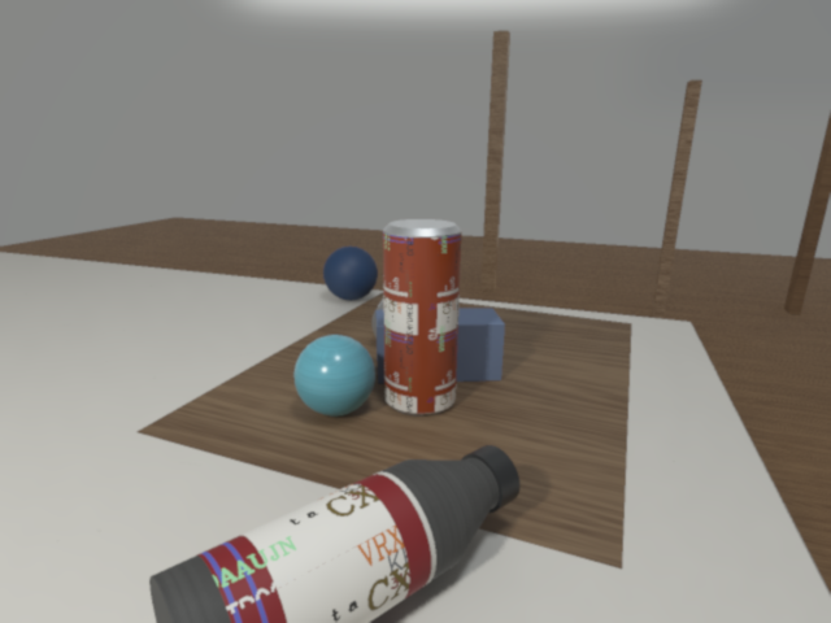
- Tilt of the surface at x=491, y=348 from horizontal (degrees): 90
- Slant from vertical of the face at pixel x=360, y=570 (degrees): 32
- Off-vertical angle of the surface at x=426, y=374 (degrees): 0
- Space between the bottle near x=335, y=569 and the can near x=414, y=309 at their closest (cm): 9.0
